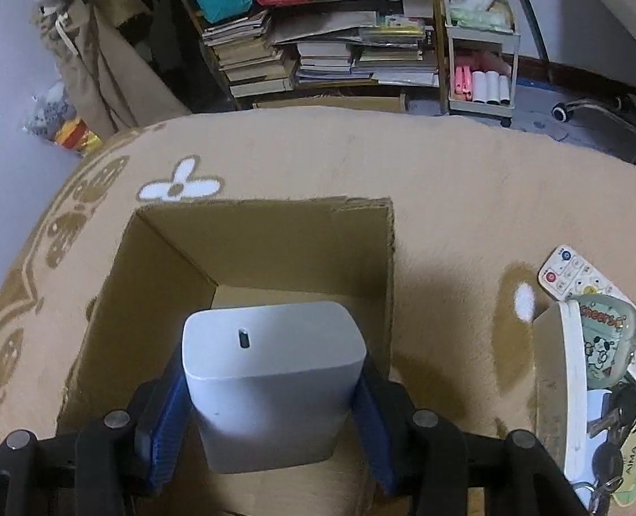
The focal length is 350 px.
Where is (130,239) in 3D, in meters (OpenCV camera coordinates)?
(-0.106, -0.011, 0.177)

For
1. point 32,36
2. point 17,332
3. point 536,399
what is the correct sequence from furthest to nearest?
point 32,36 → point 17,332 → point 536,399

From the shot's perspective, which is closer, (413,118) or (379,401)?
(379,401)

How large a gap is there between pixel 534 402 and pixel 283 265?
19.5 cm

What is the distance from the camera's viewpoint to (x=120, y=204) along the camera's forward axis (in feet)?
1.207

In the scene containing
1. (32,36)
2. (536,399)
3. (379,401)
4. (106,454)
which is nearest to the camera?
(106,454)

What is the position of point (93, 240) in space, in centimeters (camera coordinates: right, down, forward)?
(-26.0, -2.1, 34.6)

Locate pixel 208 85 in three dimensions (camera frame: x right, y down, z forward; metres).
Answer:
(-0.358, -0.599, 1.053)

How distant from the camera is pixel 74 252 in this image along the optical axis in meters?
0.346

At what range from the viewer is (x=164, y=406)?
7.7cm

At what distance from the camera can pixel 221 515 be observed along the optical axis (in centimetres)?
18.1

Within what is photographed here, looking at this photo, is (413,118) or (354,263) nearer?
(354,263)

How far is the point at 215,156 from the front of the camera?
0.369 metres

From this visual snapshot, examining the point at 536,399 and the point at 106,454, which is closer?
the point at 106,454

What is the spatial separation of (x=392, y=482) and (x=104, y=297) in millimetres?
165

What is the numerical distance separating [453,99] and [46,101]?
4.218 feet

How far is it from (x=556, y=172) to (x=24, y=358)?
1.957ft

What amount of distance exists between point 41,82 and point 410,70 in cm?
122.0

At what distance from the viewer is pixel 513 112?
814 millimetres

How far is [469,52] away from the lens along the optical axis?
2.812 ft

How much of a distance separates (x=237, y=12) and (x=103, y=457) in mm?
1006

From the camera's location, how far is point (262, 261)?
0.216 metres

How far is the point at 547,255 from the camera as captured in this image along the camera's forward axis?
234 millimetres
